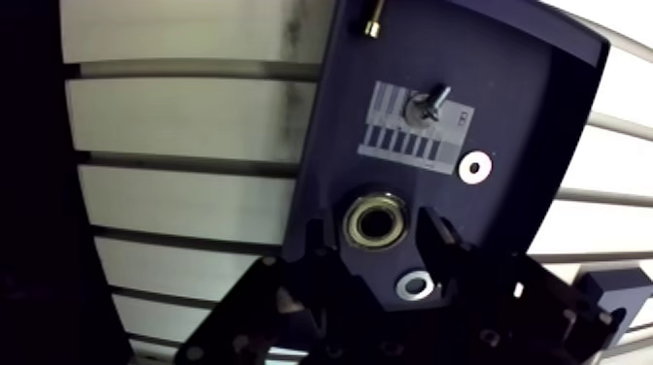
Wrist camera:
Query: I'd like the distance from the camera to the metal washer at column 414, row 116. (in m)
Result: 0.164 m
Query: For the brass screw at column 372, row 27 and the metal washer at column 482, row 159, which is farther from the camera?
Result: The metal washer
